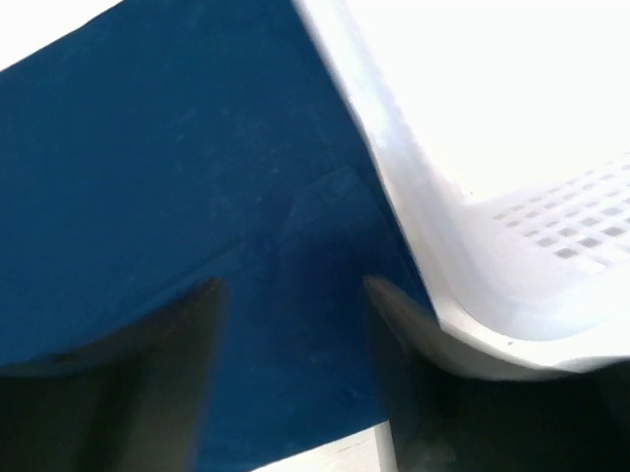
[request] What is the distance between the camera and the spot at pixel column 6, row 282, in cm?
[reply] Around 25.6 cm.
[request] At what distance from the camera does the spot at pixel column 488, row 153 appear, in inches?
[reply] Around 9.4 in.
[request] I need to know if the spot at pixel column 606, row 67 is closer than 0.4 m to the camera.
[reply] Yes.
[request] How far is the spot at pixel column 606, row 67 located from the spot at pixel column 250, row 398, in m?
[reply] Around 0.292 m.
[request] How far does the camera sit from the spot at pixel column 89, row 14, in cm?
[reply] Around 23.6 cm.
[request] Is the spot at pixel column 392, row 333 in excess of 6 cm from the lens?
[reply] Yes.
